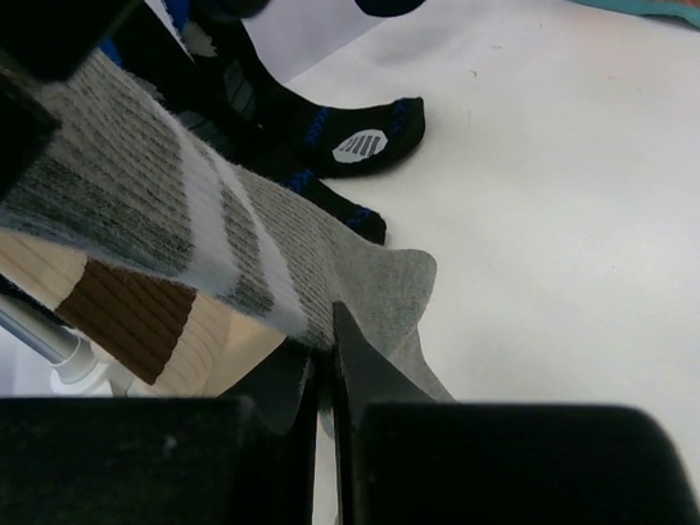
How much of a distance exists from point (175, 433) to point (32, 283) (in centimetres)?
15.8

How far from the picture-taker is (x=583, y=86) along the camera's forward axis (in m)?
0.40

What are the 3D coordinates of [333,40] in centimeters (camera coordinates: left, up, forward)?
(2.0, 27.0, 60.7)

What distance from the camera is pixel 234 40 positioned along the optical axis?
414mm

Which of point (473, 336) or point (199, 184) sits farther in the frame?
point (473, 336)

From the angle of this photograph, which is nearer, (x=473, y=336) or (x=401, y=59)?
(x=473, y=336)

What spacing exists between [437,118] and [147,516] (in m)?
0.45

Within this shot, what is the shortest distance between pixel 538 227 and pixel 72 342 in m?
0.33

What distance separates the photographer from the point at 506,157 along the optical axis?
1.248 ft

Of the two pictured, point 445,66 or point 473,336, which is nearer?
point 473,336

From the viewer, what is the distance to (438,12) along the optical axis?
1.867ft

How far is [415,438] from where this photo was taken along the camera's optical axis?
3.4 cm

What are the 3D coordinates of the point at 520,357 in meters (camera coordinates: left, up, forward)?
(-0.093, -0.052, 0.277)

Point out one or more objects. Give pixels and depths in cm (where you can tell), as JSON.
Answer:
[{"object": "grey logo", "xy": [361, 146], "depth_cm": 43.2}, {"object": "brown-and-cream sock", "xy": [143, 320]}]

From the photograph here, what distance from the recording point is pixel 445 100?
455mm

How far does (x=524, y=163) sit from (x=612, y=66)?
0.402 feet

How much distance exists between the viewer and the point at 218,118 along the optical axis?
419 mm

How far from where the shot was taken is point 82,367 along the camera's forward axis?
1.154 feet
